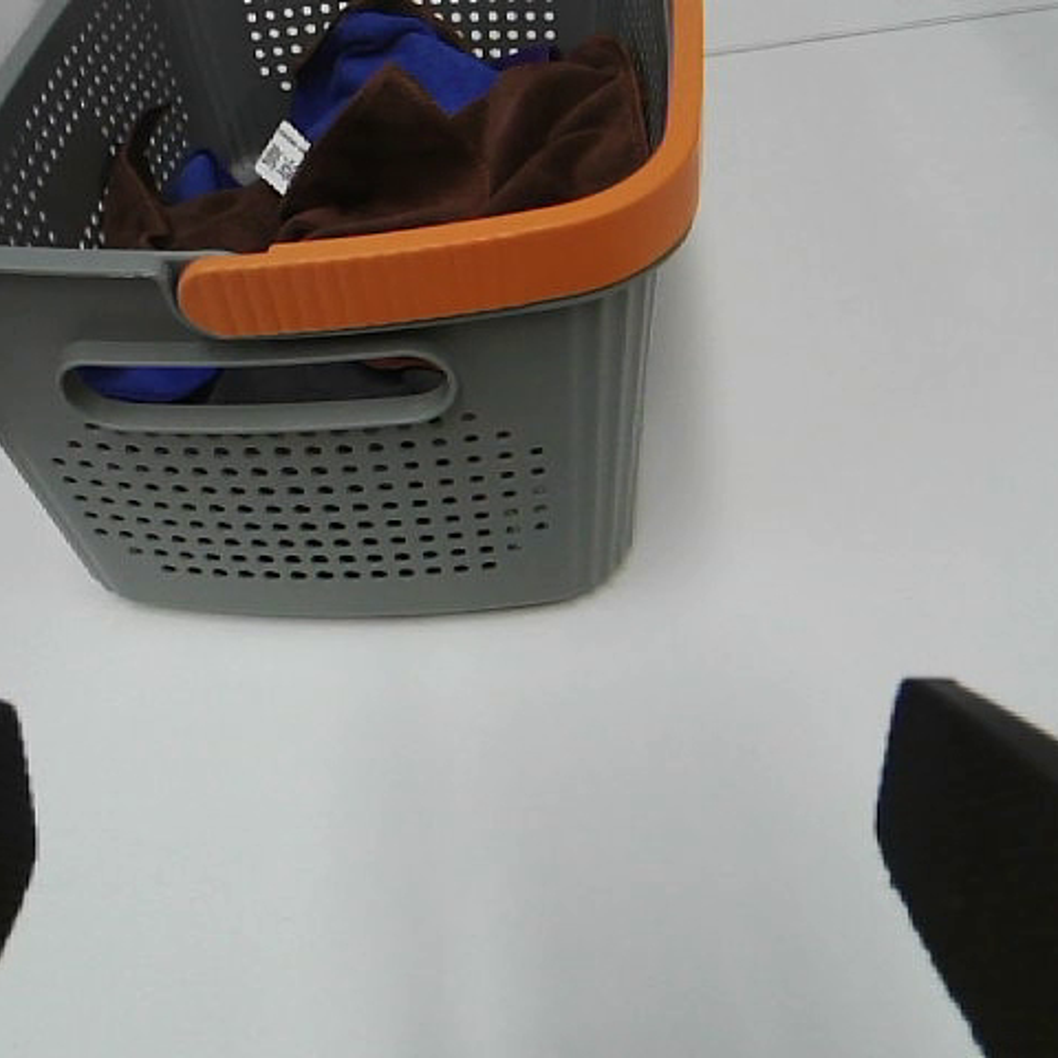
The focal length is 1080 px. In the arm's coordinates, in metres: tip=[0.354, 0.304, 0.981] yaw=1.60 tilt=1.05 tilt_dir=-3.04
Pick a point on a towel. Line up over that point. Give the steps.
Towel: pixel (499, 166)
Where the gripper would land: below the picture
Gap right in the picture ≈ 0.004 m
Gap up in the picture ≈ 0.364 m
Picture right, in the arm's axes = (cos(yaw), sin(yaw)) = (cos(1.60), sin(1.60)) = (-0.029, 1.000)
Picture up, in the arm's axes = (-sin(yaw), cos(yaw)) = (-1.000, -0.029)
Move = gap right · picture right + gap up · picture up = 0.004 · (-0.029, 1.000) + 0.364 · (-1.000, -0.029) = (-0.364, -0.007) m
Target = tip + move = (0.354, 0.304) + (-0.364, -0.007) = (-0.010, 0.297) m
Distance to move = √((-0.364)² + (-0.007)²) = 0.364 m
Lined up before moving (within 0.02 m)? 0.364 ≥ 0.02, so no
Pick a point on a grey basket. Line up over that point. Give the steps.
Grey basket: pixel (347, 497)
Where the gripper would land: below the picture
Gap right in the picture ≈ -0.053 m
Gap up in the picture ≈ 0.176 m
Picture right, in the arm's axes = (cos(yaw), sin(yaw)) = (cos(1.60), sin(1.60)) = (-0.029, 1.000)
Picture up, in the arm's axes = (-sin(yaw), cos(yaw)) = (-1.000, -0.029)
Move = gap right · picture right + gap up · picture up = -0.053 · (-0.029, 1.000) + 0.176 · (-1.000, -0.029) = (-0.174, -0.058) m
Target = tip + move = (0.354, 0.304) + (-0.174, -0.058) = (0.180, 0.246) m
Distance to move = √((-0.174)² + (-0.058)²) = 0.183 m
Lined up before moving (within 0.02 m)? 0.183 ≥ 0.02, so no
